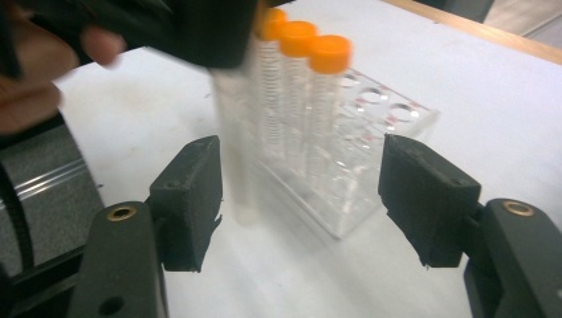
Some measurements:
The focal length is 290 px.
the orange-capped tube at (x=297, y=32) z-depth	6 inches.
